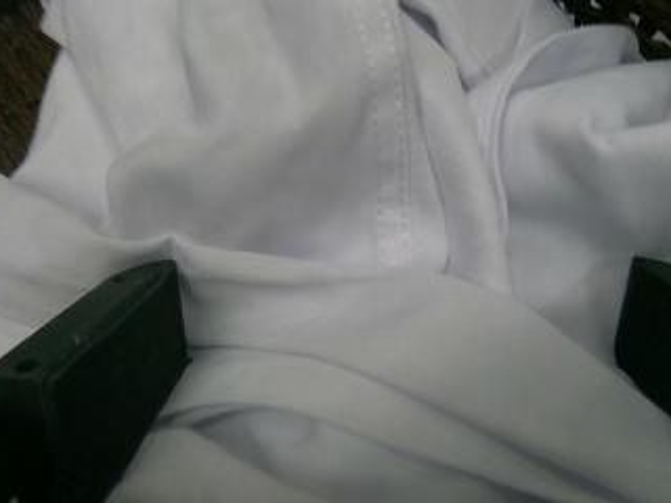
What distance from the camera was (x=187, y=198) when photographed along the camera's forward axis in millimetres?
113

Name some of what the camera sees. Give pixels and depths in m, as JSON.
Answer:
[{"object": "white cloth", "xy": [328, 158], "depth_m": 0.102}]

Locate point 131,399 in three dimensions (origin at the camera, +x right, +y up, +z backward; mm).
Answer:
(-35, -25, -79)

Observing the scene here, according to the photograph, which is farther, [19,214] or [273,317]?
[19,214]

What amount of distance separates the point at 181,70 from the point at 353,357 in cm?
9.1

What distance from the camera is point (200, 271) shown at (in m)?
0.105

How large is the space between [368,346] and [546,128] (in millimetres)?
58

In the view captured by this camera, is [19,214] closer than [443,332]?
No

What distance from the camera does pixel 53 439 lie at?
62mm

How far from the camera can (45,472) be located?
62 millimetres

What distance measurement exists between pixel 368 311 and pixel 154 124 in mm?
82

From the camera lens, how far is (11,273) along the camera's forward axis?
0.396 feet

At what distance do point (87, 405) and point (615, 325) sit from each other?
98mm

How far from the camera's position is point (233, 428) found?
0.299ft

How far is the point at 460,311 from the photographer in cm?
9.0

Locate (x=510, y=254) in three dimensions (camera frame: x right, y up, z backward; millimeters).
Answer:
(37, -1, -96)

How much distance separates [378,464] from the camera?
0.083 meters

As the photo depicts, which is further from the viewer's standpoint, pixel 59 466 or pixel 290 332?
pixel 290 332
